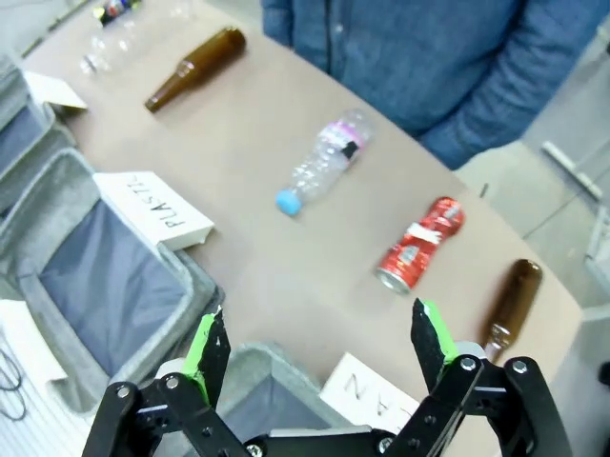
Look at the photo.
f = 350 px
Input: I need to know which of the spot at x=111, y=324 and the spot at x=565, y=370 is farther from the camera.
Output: The spot at x=565, y=370.
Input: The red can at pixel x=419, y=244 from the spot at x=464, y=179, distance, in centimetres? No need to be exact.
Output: 121 centimeters.
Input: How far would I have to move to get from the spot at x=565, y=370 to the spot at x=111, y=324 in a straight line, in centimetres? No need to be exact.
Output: 171 centimeters.
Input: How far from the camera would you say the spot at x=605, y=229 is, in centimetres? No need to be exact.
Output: 130 centimeters.
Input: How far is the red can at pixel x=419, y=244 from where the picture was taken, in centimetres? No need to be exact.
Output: 40 centimeters.
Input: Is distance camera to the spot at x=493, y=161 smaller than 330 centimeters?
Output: Yes.
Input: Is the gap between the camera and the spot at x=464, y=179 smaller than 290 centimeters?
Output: Yes.
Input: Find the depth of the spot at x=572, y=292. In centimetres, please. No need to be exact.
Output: 128 centimeters.
